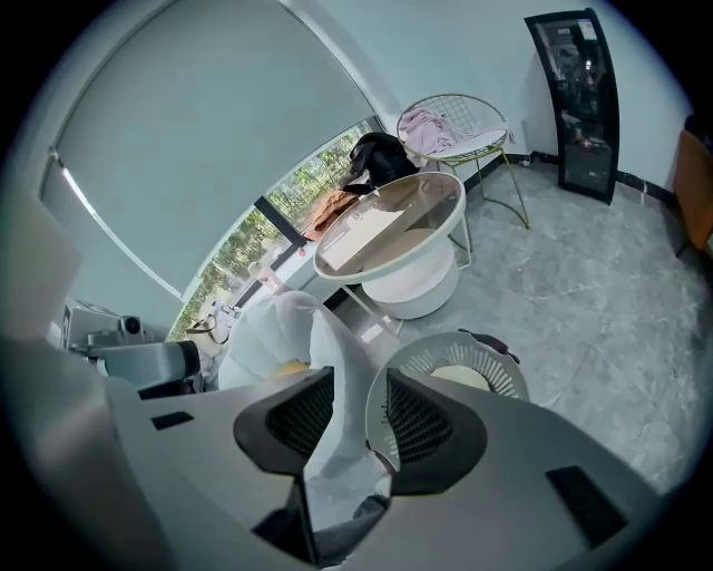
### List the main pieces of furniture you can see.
Round table, wire chair, white padded chair, slatted-back chair, dark cabinet, part of a brown seat

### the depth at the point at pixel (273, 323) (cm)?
74.3 centimeters.

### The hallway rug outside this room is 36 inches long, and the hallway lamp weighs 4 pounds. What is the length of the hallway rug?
36 inches

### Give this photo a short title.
Seating corner by a shaded window

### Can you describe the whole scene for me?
A wide, fisheye view shows a room with a grey marbled floor, pale walls and a big window mostly covered by a shade. A round glass-topped table stands near the window with chairs around it, and a tall dark cabinet is against the wall. The black and grey jaws of a gripper fill the lower part of the view.

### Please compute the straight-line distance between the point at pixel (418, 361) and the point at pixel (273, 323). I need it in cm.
65.5 centimeters.

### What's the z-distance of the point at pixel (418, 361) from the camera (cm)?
42.4 centimeters.

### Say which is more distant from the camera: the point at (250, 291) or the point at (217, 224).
The point at (250, 291).

